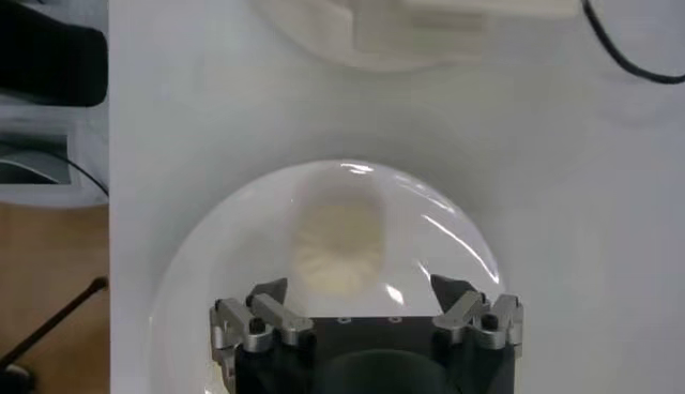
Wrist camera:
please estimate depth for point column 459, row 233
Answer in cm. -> 31.8 centimeters.
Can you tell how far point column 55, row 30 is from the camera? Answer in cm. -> 69.0 centimeters.
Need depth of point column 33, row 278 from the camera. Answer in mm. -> 953 millimeters.
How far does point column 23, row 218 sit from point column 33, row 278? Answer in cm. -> 16.6 centimeters.
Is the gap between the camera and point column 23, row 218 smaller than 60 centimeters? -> No.
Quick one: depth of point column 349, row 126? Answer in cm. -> 32.7 centimeters.
